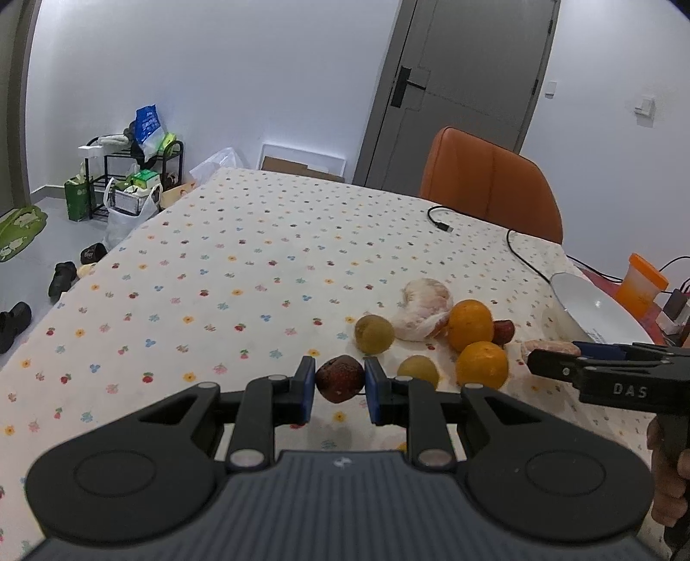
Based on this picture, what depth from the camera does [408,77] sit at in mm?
1370

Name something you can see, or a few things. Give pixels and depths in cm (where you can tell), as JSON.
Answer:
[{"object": "small dark red fruit", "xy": [340, 379], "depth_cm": 13.2}, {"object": "orange cup", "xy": [643, 281]}]

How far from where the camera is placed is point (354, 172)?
1666 mm

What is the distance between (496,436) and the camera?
0.063 meters

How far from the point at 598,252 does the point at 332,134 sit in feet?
4.576

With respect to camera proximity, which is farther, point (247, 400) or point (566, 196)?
point (566, 196)

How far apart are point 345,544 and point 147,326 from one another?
0.656ft

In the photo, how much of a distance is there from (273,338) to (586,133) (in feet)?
5.133

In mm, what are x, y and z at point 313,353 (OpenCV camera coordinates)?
(-19, 43, 209)

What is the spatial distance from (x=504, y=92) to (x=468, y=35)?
37.9cm

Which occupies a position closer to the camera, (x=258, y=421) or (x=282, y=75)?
(x=258, y=421)

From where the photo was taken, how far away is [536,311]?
0.329 metres

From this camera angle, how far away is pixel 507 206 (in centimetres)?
72.6

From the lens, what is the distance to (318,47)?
50.92 inches

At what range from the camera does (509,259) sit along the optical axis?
446mm

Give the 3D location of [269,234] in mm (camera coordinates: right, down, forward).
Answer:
(-77, -56, 329)

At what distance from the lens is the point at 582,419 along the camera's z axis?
20.0 centimetres

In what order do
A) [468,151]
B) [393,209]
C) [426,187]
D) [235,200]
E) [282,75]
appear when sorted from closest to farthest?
[235,200], [393,209], [426,187], [468,151], [282,75]
